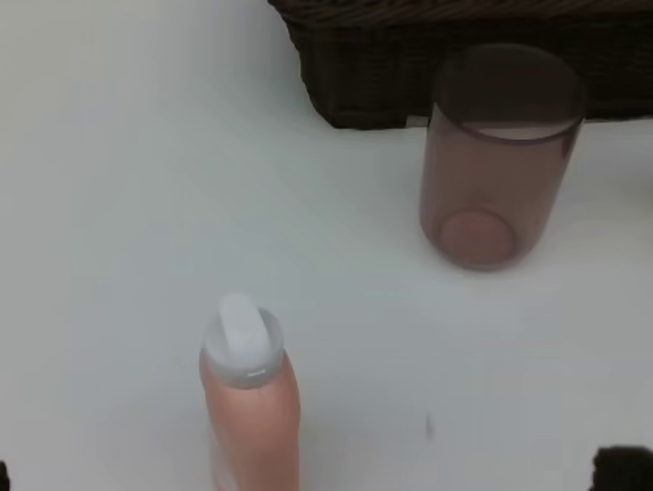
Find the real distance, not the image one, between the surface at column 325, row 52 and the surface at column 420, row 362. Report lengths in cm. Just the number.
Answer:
16.7
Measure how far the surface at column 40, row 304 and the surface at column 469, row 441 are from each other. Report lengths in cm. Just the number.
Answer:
21.7
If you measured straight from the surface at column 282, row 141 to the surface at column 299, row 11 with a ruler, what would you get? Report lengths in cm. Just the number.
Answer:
9.5
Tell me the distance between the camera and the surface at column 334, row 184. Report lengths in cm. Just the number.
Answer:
51.5
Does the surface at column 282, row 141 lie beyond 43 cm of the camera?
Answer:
yes
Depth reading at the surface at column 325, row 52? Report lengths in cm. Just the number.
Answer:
48.4
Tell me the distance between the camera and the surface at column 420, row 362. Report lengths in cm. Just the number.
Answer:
44.0
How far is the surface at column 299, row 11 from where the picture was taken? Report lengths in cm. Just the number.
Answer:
46.0
